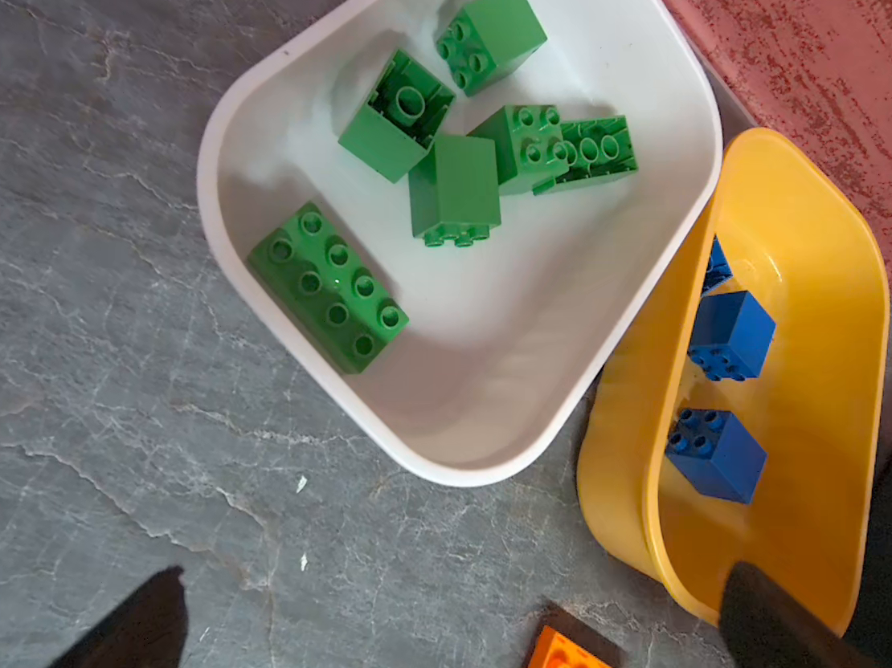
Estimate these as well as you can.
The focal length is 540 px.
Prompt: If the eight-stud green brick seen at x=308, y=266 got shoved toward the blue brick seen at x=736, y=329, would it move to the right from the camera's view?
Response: yes

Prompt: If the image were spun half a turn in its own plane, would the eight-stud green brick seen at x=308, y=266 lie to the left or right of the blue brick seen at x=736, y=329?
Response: right

